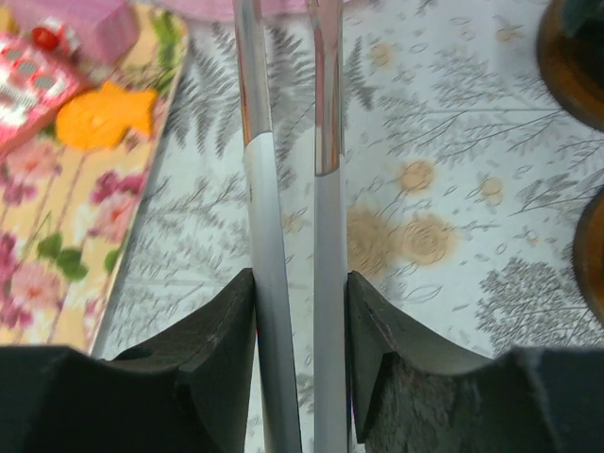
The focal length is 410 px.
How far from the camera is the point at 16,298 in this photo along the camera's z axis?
0.253 meters

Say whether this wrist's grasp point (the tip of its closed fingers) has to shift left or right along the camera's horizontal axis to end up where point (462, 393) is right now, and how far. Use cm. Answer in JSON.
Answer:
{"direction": "right", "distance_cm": 1.8}

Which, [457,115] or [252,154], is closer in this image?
[252,154]

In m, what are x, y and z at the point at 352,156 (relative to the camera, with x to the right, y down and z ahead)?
(0.031, -0.043, 0.251)

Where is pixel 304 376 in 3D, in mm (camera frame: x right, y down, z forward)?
(1, 87, 236)

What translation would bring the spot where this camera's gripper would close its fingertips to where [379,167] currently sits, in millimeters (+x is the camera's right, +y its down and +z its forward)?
(48, -56, 100)

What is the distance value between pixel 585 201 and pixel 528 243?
42mm

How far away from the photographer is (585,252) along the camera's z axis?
224 millimetres

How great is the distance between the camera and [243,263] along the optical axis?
0.249 meters

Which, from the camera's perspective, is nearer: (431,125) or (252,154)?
(252,154)

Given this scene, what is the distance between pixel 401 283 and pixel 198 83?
0.591 feet

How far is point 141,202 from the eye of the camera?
25.6 cm

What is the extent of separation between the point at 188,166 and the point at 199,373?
8.32 inches

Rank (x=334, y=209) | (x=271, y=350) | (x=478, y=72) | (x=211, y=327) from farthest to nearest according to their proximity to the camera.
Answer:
(x=478, y=72), (x=334, y=209), (x=271, y=350), (x=211, y=327)

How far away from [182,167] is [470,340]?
203 mm

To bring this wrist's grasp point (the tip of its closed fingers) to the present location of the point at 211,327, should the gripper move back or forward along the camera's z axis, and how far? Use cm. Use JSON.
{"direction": "back", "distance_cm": 5.8}

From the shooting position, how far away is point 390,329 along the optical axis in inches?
3.51

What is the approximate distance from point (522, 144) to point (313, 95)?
0.427 feet

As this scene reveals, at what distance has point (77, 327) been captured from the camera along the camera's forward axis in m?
0.249

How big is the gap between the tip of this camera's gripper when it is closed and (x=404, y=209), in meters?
0.118

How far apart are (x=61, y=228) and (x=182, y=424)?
24.0cm

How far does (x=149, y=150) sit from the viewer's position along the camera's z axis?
25.9 centimetres

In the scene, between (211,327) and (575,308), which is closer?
(211,327)

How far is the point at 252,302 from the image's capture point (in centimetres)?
12.4

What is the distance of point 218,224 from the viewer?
25.3 cm

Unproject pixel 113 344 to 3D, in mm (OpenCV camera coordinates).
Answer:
(-116, 73, 250)

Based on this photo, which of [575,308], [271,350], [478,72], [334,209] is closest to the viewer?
[271,350]
